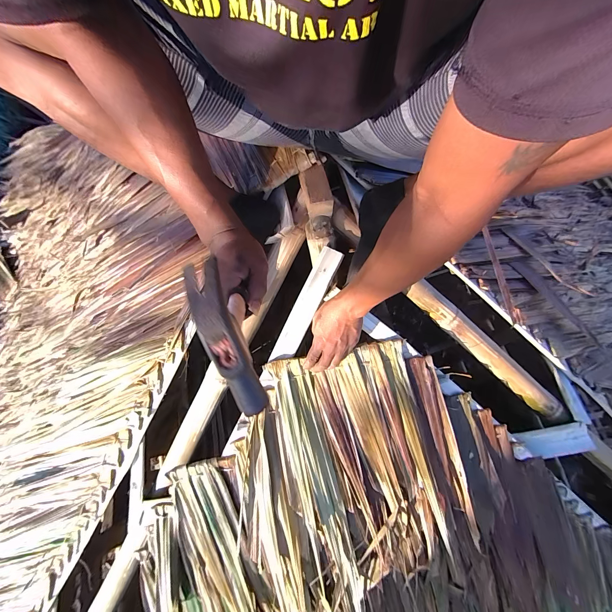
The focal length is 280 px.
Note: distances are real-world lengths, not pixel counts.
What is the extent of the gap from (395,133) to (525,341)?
62.4 cm

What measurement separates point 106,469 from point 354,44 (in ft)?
3.075

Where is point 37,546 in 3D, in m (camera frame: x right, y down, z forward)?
(-0.750, 0.672, 0.792)

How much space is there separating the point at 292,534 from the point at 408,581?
0.898 feet

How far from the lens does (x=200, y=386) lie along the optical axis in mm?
637

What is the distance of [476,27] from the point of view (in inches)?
6.03

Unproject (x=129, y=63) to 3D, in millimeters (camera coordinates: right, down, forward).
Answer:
(-164, -226, 264)

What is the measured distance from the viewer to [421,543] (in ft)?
1.906

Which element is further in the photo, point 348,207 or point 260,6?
point 348,207

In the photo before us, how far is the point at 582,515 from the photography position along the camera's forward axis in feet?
2.212

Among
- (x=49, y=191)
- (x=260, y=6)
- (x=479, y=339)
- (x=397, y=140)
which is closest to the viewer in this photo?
(x=260, y=6)

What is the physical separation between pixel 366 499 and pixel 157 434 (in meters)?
0.489

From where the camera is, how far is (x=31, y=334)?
1.099 metres

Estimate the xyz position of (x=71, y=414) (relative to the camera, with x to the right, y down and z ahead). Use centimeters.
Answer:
(-57.7, 26.6, 69.9)

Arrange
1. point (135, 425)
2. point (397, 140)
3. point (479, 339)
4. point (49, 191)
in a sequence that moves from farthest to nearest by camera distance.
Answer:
point (49, 191), point (135, 425), point (479, 339), point (397, 140)

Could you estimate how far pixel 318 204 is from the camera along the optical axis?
488 millimetres

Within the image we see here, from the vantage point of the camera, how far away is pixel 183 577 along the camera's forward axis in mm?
617

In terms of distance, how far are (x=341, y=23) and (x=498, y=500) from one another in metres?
0.816

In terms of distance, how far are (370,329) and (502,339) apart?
1.421ft

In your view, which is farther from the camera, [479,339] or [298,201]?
[479,339]

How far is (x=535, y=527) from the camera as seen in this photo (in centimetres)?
62.7

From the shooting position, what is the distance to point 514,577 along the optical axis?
2.057 feet

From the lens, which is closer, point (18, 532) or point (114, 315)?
point (114, 315)
